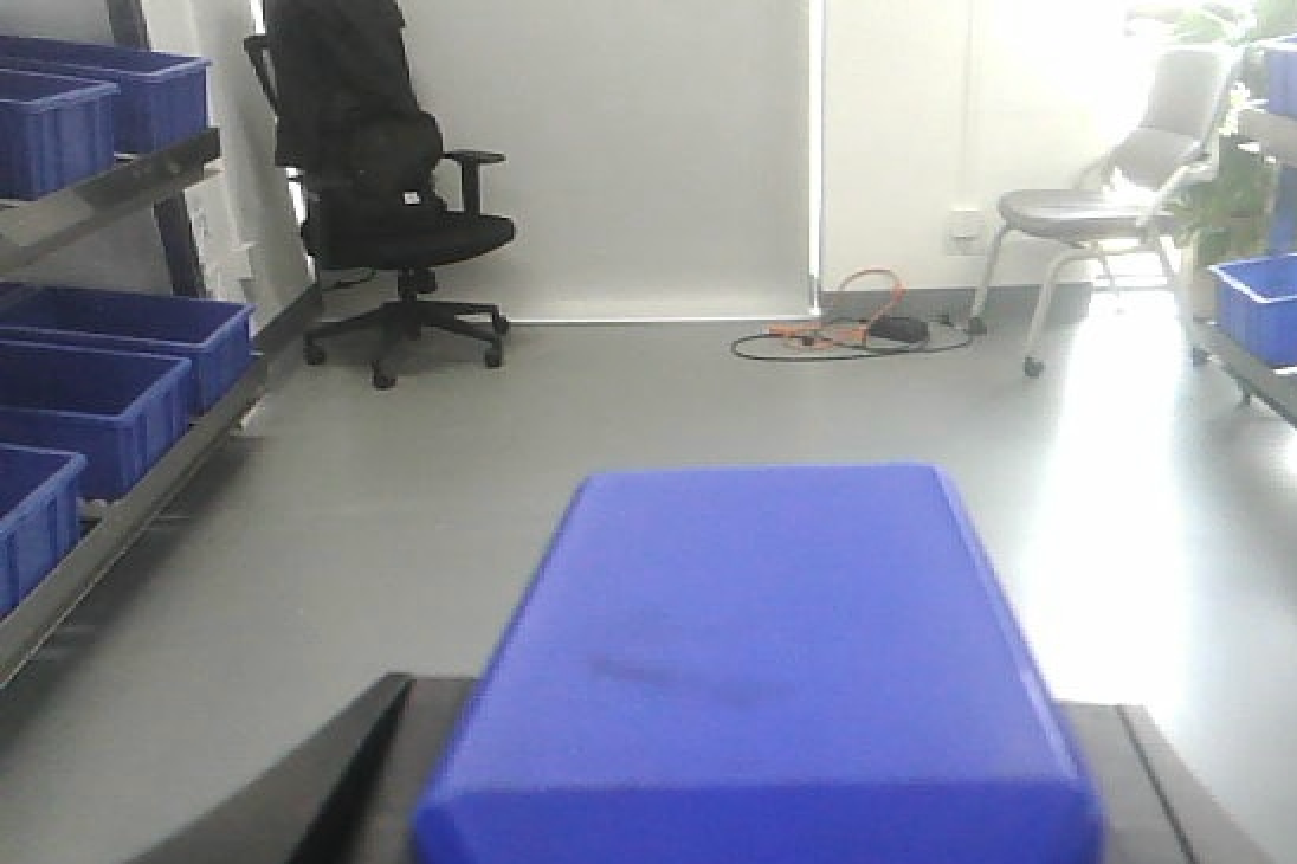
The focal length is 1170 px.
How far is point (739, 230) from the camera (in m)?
3.462
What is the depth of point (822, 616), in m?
0.092
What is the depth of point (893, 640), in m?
0.088
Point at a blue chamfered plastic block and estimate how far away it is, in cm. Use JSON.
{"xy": [760, 810], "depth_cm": 7.2}
